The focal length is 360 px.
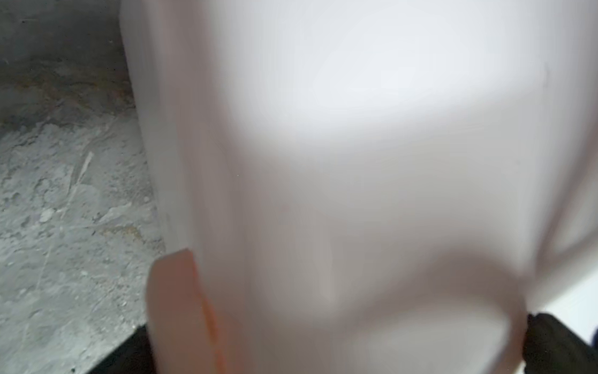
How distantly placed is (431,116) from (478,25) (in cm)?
2.2

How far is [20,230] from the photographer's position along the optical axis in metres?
0.18

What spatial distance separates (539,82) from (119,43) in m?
0.19

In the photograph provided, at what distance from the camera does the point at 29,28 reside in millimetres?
173

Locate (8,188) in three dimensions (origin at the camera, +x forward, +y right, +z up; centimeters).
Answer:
(17.6, -12.1, 0.1)

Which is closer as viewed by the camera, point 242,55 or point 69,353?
point 242,55

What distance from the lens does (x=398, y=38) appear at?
2.27 inches

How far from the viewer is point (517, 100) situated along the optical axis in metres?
0.07

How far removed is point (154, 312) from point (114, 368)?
1.8 centimetres

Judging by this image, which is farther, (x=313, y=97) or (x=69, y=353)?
(x=69, y=353)

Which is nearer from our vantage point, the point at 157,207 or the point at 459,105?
the point at 459,105

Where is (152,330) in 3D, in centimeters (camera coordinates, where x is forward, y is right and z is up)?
(7.9, -2.7, -2.5)

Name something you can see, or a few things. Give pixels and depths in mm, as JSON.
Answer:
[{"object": "blurred lid", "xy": [379, 80], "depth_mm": 58}]

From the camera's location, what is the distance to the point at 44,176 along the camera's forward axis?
0.18 metres

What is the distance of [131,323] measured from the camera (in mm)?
204

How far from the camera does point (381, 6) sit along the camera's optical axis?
56mm

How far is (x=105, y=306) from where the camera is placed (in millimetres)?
198

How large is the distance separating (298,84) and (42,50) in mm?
173
